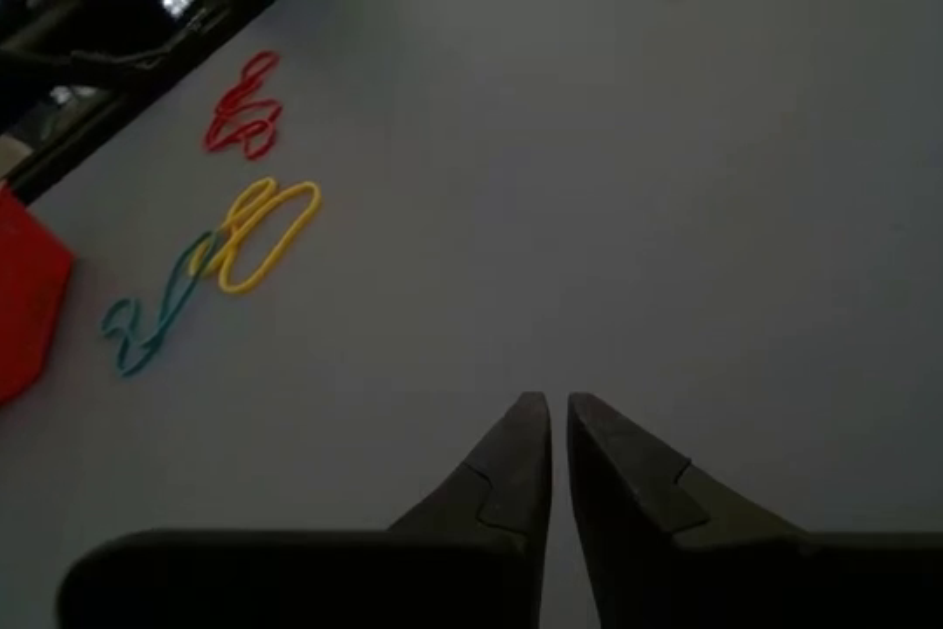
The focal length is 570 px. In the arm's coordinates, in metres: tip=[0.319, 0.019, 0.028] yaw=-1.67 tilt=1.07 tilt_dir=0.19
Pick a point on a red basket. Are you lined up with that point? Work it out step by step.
Red basket: at (7, 262)
Where the gripper would land if lowered straight down: (629, 484)
Offset right in the image ≈ -0.340 m
Offset up in the image ≈ 0.174 m
Image right, in the arm's axes = (cos(yaw), sin(yaw)) = (cos(-1.67), sin(-1.67)) = (-0.099, -0.995)
Image up, in the arm's axes = (-sin(yaw), cos(yaw)) = (0.995, -0.099)
Move = offset right · image right + offset up · image up = -0.340 · (-0.099, -0.995) + 0.174 · (0.995, -0.099) = (0.207, 0.321) m
New position = tip + move = (0.319, 0.019) + (0.207, 0.321) = (0.526, 0.340) m
Distance to move = √(0.207² + 0.321²) = 0.382 m
Lined up (within 0.02 m)? 0.382 ≥ 0.02, so no
